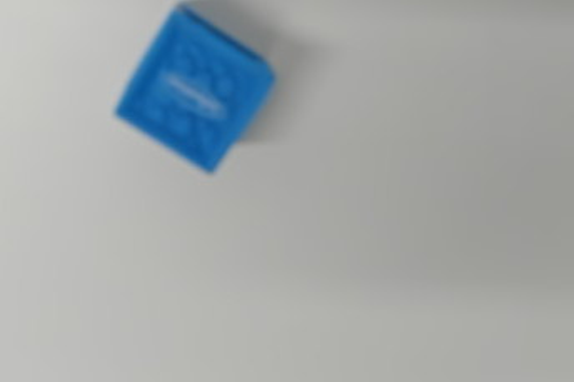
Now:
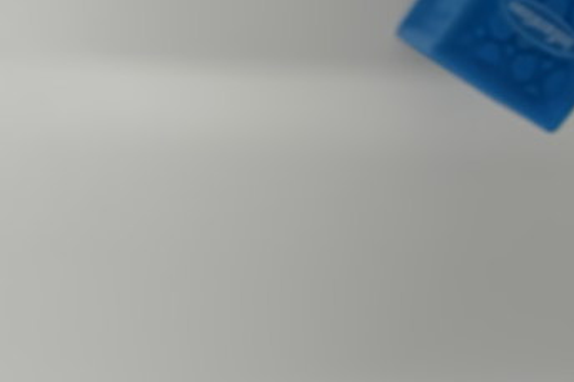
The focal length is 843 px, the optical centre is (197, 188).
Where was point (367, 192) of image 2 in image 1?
[110, 218]
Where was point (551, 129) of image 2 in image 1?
[209, 172]
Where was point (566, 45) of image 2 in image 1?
[213, 110]
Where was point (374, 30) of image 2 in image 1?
[103, 91]
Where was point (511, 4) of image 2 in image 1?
[169, 79]
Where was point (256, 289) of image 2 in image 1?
[28, 296]
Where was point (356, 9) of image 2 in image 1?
[87, 75]
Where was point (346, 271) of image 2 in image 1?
[99, 280]
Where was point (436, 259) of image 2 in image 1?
[170, 270]
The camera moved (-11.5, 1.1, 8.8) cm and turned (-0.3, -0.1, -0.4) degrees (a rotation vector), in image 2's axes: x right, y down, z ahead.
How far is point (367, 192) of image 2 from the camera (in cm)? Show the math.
Same point in image 1: (110, 218)
Lens distortion: small
Corrected for the turn = (110, 218) rotated by (0.3, 0.1, 0.4) degrees = (111, 213)
Shift in x = 111 - 367 = -256 px
Pixels from centre = 111 - 197 = -86 px
Depth = (focal length * move right - pixels from centre * move ahead) / shift = (843 * (-11.5) - (-86) * 8.8) / (-256) = (-9694.5 - (-756.8)) / (-256) = -8937.7 / (-256) = 34.9 cm
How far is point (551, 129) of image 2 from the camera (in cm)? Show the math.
Same point in image 1: (209, 172)
Lens distortion: small
Corrected for the turn = (209, 172) rotated by (0.3, 0.1, 0.4) degrees = (211, 168)
Shift in x = 211 - 551 = -340 px
Pixels from centre = 211 - 197 = 14 px
Depth = (focal length * move right - pixels from centre * move ahead) / shift = (843 * (-11.5) - 14 * 8.8) / (-340) = (-9694.5 - 123.2) / (-340) = -9817.7 / (-340) = 28.9 cm
